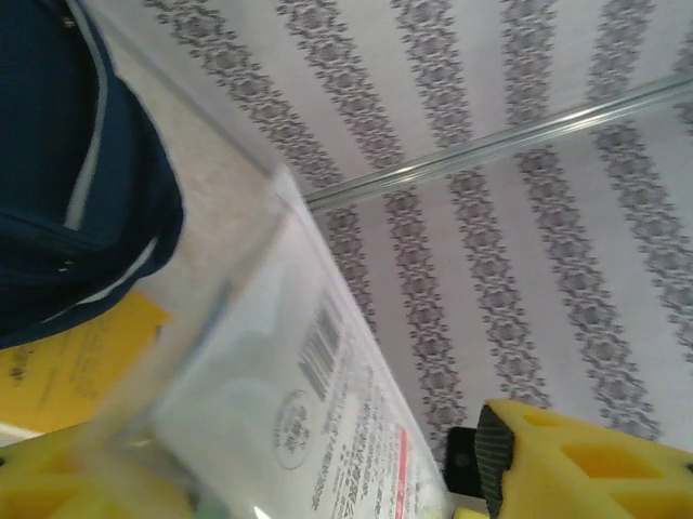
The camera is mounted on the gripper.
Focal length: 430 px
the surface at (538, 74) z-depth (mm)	689
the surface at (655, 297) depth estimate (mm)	668
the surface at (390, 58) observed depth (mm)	621
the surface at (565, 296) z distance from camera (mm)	717
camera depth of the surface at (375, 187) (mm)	903
